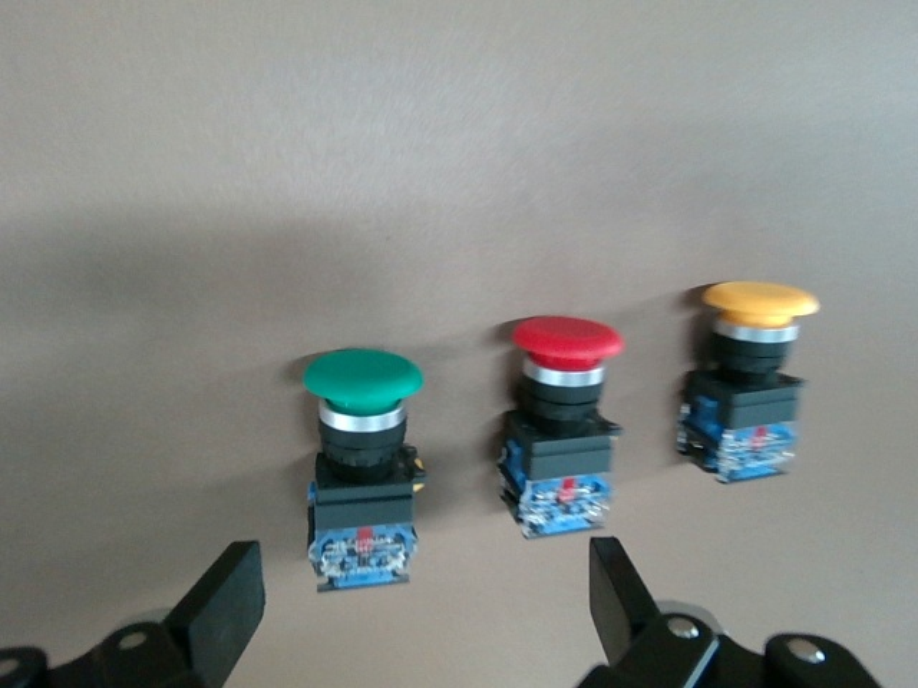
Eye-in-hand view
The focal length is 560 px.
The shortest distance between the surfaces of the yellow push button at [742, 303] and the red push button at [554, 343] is 4.9 cm.
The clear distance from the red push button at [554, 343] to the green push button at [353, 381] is 3.5 cm.
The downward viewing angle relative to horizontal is 69°.
